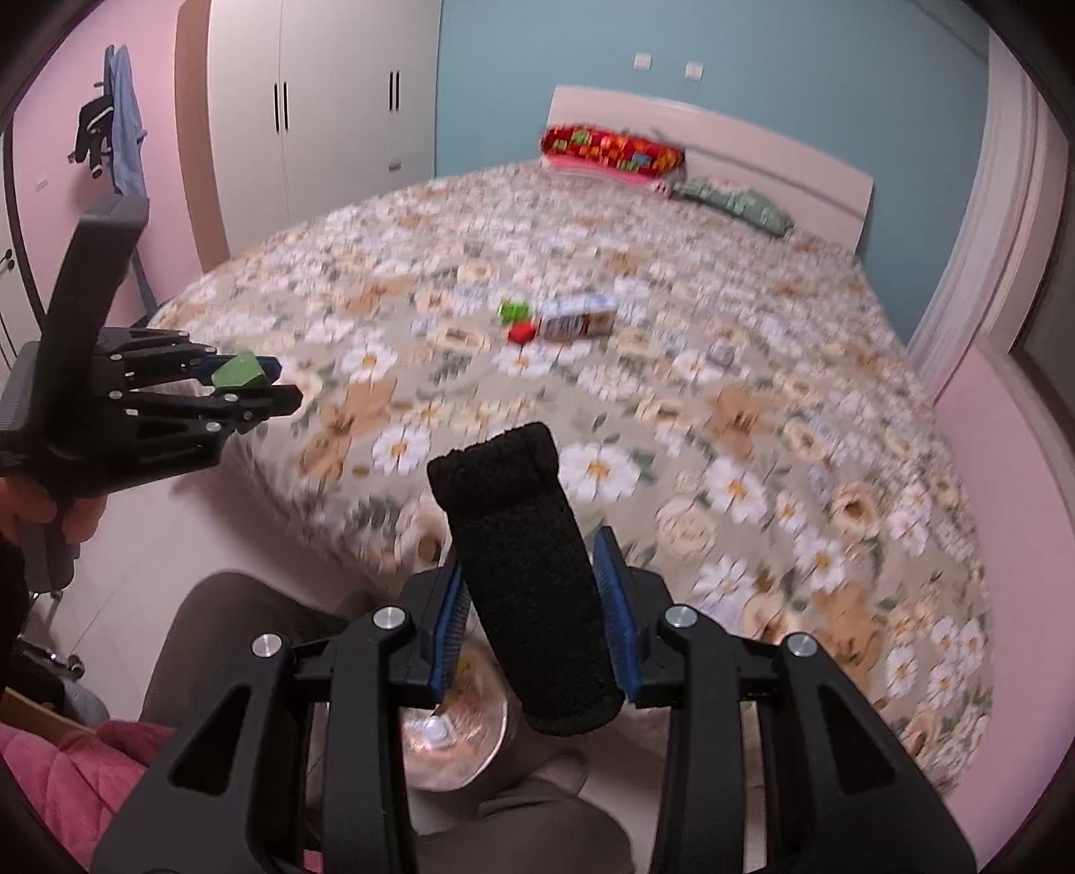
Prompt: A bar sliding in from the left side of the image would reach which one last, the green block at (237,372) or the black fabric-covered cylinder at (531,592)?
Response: the black fabric-covered cylinder

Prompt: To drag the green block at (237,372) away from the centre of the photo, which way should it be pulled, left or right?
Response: left

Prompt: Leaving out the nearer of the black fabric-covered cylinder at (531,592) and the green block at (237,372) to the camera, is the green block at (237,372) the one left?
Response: yes

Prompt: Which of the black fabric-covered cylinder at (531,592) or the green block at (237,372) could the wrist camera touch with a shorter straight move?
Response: the black fabric-covered cylinder

